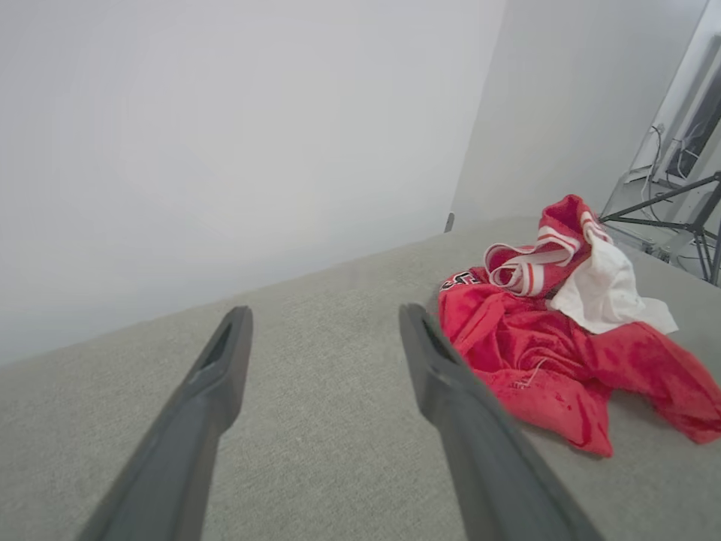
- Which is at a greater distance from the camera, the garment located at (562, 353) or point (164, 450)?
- The garment located at (562, 353)
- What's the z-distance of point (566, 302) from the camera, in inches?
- 13.4 in
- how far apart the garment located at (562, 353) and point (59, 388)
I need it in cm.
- 41.8 cm
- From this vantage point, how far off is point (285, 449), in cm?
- 25.5 cm
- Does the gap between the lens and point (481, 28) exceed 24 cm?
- Yes
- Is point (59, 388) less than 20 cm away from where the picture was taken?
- No
